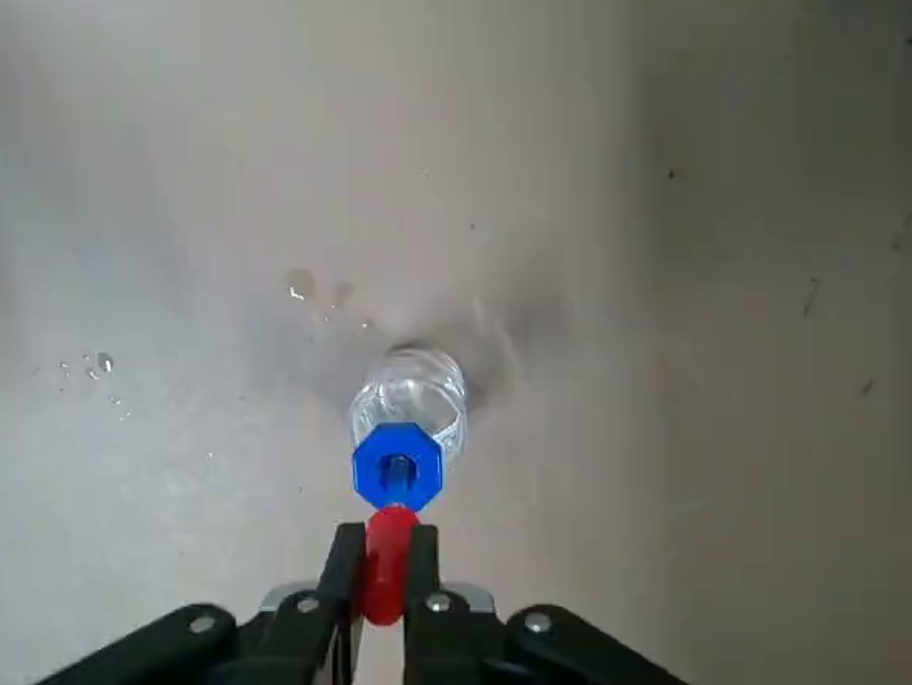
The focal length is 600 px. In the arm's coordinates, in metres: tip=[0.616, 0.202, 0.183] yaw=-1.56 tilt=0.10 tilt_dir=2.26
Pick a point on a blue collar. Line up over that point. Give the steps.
Blue collar: at (396, 467)
Where the gripper would land: (395, 533)
Offset right in the image ≈ -0.007 m
Offset up in the image ≈ -0.006 m (as if seen from straight overhead; perspective puts the point's pixel above the landing spot)
Image right, in the arm's axes = (cos(yaw), sin(yaw)) = (cos(-1.56), sin(-1.56)) = (0.011, -1.000)
Image up, in the arm's axes = (-sin(yaw), cos(yaw)) = (1.000, 0.011)
Move = offset right · image right + offset up · image up = -0.007 · (0.011, -1.000) + (-0.006) · (1.000, 0.011) = (-0.006, 0.007) m
Target = tip + move = (0.616, 0.202) + (-0.006, 0.007) = (0.610, 0.209) m
Length of the move = √((-0.006)² + 0.007²) = 0.009 m
Lined up before moving (within 0.02 m)? 0.009 < 0.02, so yes
